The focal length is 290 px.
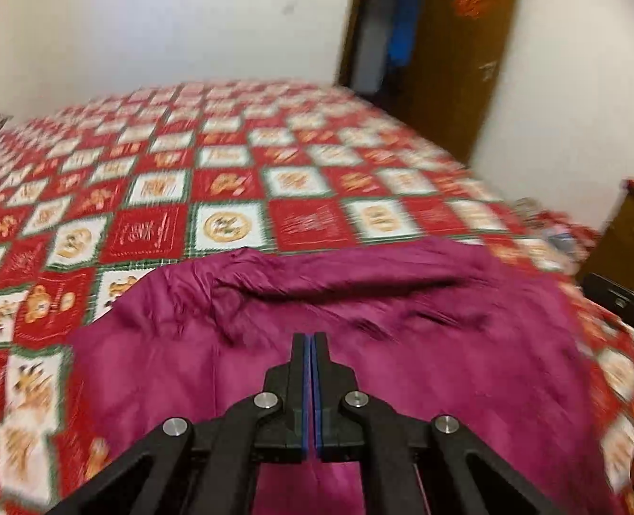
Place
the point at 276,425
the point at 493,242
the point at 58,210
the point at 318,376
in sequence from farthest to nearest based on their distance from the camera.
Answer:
the point at 493,242 > the point at 58,210 > the point at 318,376 > the point at 276,425

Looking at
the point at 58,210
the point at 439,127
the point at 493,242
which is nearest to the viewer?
the point at 58,210

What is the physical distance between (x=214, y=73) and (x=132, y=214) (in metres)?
1.54

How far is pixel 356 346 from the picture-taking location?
0.557 feet

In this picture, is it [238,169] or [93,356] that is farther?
[238,169]

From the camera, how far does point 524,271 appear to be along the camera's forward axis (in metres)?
0.29

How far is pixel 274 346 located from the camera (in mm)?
161

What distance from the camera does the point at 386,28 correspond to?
2.51 metres

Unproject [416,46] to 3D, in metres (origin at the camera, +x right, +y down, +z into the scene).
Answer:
(0.774, -1.606, 1.708)

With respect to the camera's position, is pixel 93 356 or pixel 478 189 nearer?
pixel 93 356

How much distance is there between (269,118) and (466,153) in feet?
5.36

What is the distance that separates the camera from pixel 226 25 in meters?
1.17

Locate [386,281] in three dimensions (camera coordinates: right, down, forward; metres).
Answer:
(0.048, 0.016, 0.198)

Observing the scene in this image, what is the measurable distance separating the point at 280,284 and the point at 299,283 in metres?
0.01

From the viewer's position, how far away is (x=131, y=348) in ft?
0.45

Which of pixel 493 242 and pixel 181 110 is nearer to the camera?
pixel 493 242

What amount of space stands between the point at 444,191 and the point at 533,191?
4.600 feet

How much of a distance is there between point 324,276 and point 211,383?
0.10m

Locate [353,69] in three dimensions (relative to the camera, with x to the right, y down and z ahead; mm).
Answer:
(430, -2115, 2785)

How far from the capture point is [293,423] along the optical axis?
0.07 meters

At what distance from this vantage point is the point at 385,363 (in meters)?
0.16

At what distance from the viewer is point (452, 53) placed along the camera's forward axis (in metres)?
1.46

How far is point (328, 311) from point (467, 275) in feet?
0.41
